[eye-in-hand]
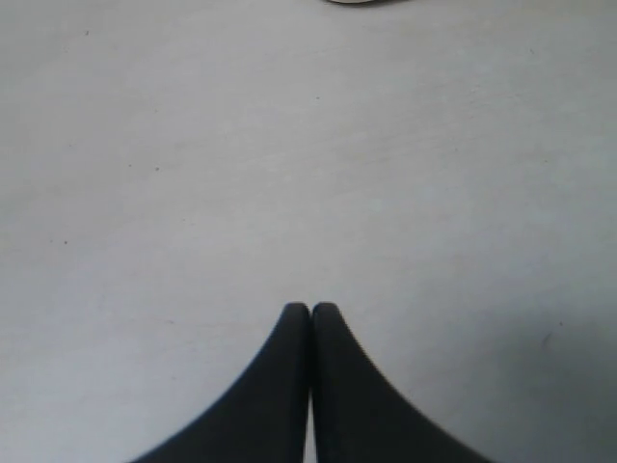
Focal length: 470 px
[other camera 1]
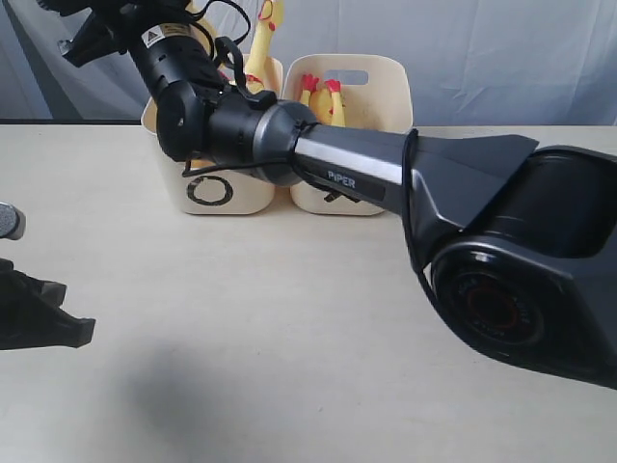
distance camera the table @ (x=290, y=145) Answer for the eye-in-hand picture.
~27.1 centimeters

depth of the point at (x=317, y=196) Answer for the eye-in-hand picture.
~25.4 centimeters

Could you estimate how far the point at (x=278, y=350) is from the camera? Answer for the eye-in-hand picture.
~9.1 centimeters

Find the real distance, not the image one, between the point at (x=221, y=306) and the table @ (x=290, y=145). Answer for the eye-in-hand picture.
~9.9 centimeters

